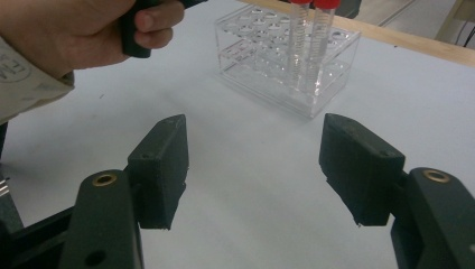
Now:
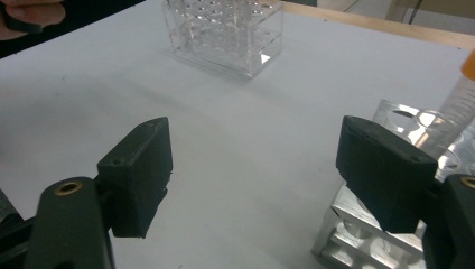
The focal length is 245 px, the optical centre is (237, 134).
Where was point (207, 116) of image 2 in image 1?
[260, 164]
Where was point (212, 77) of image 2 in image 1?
[264, 111]
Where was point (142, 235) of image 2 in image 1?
on the gripper
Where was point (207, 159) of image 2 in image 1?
[262, 229]
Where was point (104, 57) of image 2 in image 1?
[143, 73]
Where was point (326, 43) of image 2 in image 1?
[400, 77]
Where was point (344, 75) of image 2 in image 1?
[428, 124]
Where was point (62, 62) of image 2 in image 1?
[98, 75]
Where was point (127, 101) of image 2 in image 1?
hidden
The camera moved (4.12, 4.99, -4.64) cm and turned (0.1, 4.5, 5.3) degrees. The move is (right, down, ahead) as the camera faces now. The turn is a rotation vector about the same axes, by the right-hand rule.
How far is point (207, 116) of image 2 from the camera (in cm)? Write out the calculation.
Same point in image 1: (260, 164)
Lens distortion: small
With the camera's turn undone = (260, 164) rotated by (-0.1, -4.5, -5.3) degrees = (243, 163)
Shift in y = 163 − 116 = 47 px
Pixels from centre = 163 − 134 = 29 px
Depth = (focal length × move down − pixels from centre × move ahead) / shift = (245 × 4.99 − 29 × (-4.64)) / 47 = (1222.55 − (-134.56)) / 47 = 1357.11 / 47 = 28.9 cm
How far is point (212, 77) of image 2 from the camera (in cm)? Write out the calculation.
Same point in image 1: (264, 111)
Lens distortion: small
With the camera's turn undone = (264, 111) rotated by (-0.1, -4.5, -5.3) degrees = (242, 110)
Shift in y = 110 − 77 = 33 px
Pixels from centre = 110 − 134 = -24 px
Depth = (focal length × move down − pixels from centre × move ahead) / shift = (245 × 4.99 − (-24) × (-4.64)) / 33 = (1222.55 − 111.36) / 33 = 1111.19 / 33 = 33.7 cm
